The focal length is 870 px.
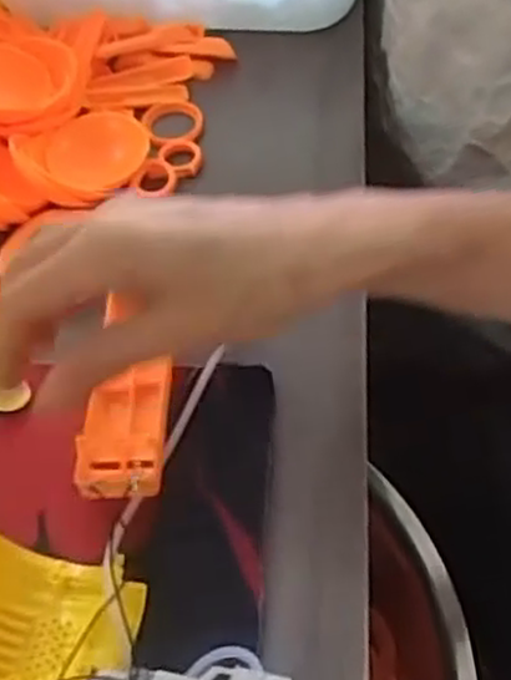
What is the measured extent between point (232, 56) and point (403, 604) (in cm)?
35.7

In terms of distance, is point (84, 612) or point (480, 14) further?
point (480, 14)

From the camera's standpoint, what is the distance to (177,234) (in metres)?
0.29

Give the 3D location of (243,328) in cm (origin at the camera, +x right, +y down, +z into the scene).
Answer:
(-0.4, -0.5, 30.2)

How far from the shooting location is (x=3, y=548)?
13.40 inches

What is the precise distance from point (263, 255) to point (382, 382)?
20.4 cm

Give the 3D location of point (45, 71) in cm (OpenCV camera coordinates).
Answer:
(-11.5, -14.8, 47.1)

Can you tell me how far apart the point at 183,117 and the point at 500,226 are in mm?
249

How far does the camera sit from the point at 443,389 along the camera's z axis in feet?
1.57

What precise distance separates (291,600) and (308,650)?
0.77 inches

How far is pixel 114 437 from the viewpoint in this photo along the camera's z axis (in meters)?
0.36

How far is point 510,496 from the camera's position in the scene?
1.598ft

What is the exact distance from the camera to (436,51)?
0.46 meters

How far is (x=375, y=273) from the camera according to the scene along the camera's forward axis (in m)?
0.30

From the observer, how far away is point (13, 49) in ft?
1.56

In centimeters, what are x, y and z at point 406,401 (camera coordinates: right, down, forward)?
(8.4, 3.3, 48.0)

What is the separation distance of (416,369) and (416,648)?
19.5 cm

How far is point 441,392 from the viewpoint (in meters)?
0.48
